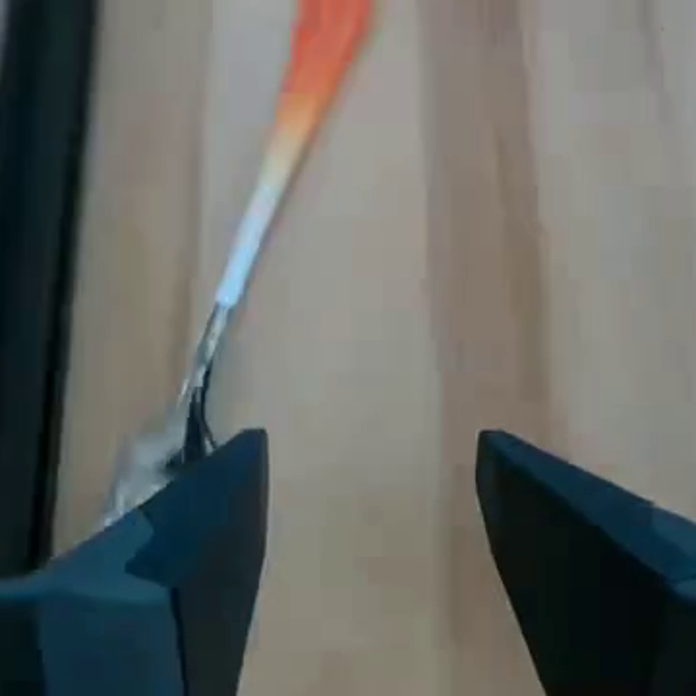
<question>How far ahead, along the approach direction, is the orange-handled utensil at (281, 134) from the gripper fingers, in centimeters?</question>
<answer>Roughly 9.8 cm ahead of the tips.</answer>
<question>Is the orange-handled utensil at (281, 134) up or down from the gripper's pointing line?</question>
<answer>Shift up.</answer>
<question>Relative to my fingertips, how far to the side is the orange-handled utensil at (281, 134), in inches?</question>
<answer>0.9 in to the left, more or less.</answer>
